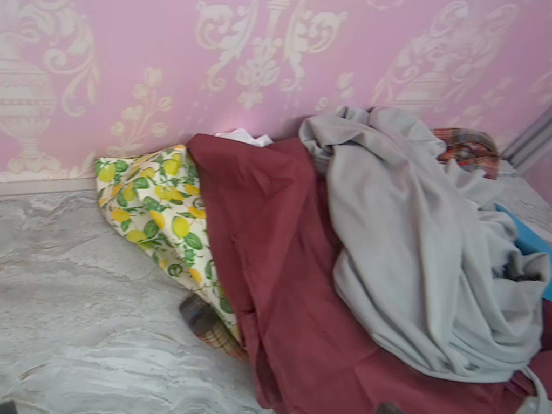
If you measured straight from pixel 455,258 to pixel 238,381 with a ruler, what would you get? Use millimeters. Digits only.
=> 234
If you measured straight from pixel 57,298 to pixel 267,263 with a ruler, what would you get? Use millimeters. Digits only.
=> 230
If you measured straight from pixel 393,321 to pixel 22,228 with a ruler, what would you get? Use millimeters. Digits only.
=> 409
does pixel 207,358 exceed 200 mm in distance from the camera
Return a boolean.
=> True
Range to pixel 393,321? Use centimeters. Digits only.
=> 36.1
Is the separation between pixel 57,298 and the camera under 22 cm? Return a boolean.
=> False
